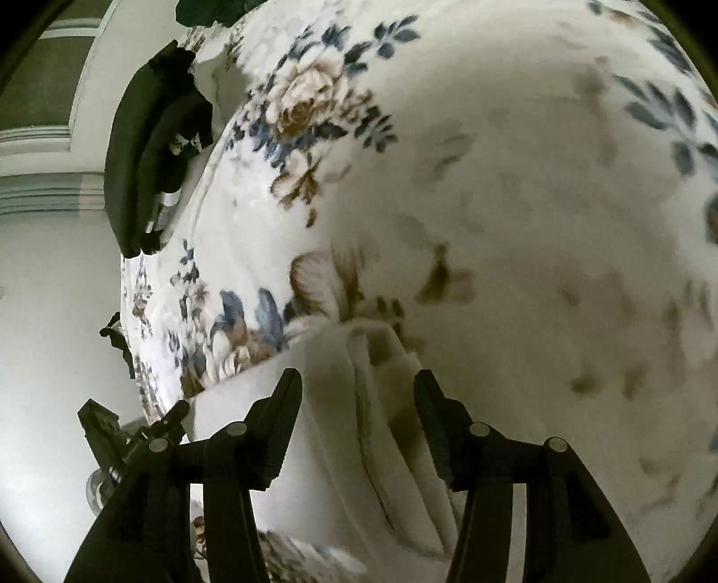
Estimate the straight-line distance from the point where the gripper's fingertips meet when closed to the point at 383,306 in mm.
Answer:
49

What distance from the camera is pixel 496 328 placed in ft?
0.400

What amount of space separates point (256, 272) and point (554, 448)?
0.239 m

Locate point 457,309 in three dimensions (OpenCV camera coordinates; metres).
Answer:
(0.050, 0.002, 0.134)

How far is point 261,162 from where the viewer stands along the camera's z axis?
228mm

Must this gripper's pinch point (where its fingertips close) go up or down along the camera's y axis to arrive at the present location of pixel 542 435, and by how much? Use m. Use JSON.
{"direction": "down", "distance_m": 0.028}

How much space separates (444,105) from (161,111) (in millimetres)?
270

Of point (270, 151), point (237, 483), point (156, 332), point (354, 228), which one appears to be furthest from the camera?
point (156, 332)

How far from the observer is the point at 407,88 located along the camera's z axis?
13.8cm

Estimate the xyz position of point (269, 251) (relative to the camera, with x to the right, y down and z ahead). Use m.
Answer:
(-0.074, -0.045, 0.221)

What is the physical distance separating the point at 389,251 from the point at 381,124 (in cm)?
8.6

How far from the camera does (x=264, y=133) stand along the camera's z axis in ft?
0.739

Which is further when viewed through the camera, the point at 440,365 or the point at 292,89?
the point at 292,89

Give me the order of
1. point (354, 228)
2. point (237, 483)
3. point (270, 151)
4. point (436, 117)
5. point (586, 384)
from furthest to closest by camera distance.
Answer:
point (270, 151) > point (354, 228) > point (436, 117) > point (586, 384) > point (237, 483)

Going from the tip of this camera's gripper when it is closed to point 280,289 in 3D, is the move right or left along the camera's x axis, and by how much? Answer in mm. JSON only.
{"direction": "left", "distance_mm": 62}

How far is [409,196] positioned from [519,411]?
12.8 cm

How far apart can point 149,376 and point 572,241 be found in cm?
80.5

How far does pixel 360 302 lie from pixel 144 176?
0.981 ft

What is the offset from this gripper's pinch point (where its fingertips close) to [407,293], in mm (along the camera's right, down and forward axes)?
(26, -43, 21)

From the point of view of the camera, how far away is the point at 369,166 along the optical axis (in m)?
0.160

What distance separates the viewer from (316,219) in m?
0.189

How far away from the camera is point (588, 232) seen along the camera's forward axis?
0.296 ft

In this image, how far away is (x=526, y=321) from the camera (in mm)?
112

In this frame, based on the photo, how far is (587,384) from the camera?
9.1cm

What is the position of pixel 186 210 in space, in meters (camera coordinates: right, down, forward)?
(-0.244, -0.136, 0.326)

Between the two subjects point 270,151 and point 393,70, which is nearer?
point 393,70
